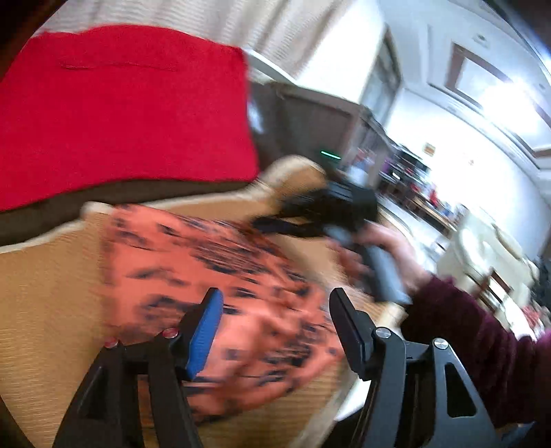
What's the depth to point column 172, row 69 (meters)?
0.382 m
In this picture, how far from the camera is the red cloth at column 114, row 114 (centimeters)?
30.5 cm
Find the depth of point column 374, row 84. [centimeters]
222.3 cm
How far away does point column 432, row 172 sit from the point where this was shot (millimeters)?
3186 mm
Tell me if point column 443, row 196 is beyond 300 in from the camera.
Nope
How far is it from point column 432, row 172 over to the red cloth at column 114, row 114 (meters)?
4.586 m
